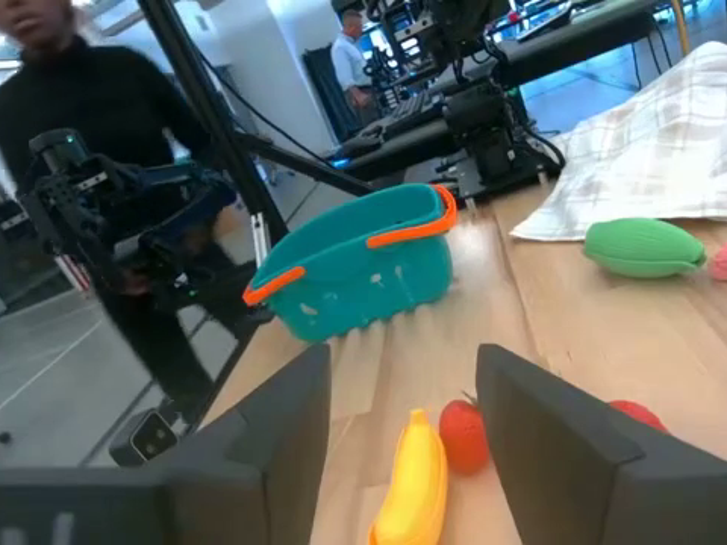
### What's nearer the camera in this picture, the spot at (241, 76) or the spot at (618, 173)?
spot at (618, 173)

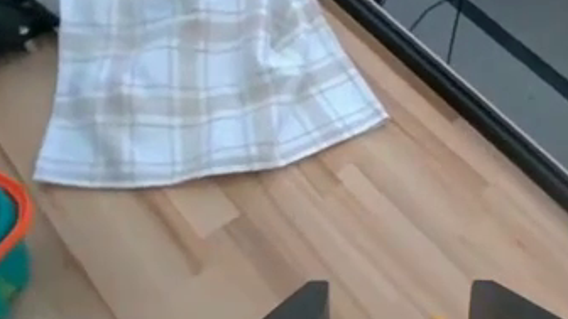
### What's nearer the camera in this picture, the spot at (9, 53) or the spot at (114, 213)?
spot at (114, 213)

